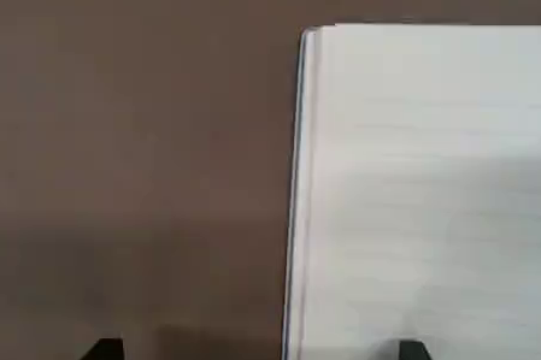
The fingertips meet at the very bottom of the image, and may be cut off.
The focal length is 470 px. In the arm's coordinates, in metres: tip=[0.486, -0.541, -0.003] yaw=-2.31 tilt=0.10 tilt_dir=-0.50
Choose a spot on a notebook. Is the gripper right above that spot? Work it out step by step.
Notebook: at (483, 183)
Where the gripper would land: (264, 343)
Error right in the image ≈ 0.069 m
Error up in the image ≈ 0.055 m
Image right, in the arm's axes = (cos(yaw), sin(yaw)) = (cos(-2.31), sin(-2.31)) = (-0.674, -0.739)
Image up, in the arm's axes = (-sin(yaw), cos(yaw)) = (0.739, -0.674)
Move = error right * image right + error up * image up = 0.069 * (-0.674, -0.739) + 0.055 * (0.739, -0.674) = (-0.006, -0.088) m
Target = tip + move = (0.486, -0.541) + (-0.006, -0.088) = (0.480, -0.629) m
Length of the move = sqrt((-0.006)^2 + (-0.088)^2) = 0.088 m
Lined up (within 0.02 m)? 0.088 >= 0.02, so no
